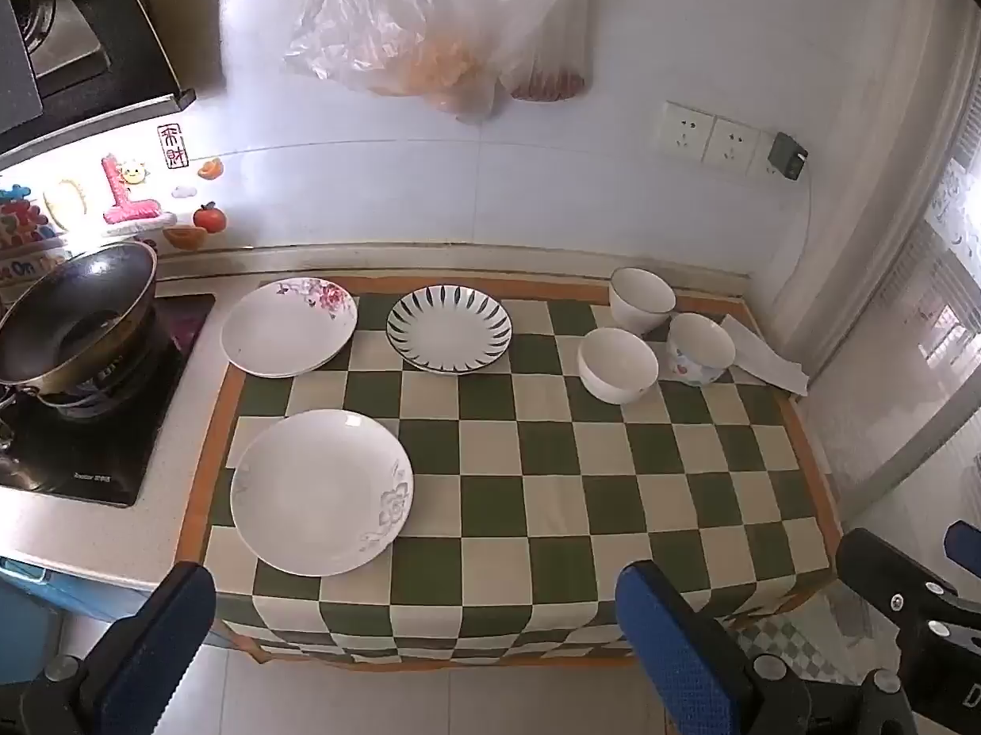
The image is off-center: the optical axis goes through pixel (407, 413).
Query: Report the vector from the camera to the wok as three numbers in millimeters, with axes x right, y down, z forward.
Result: [-551, -163, 630]
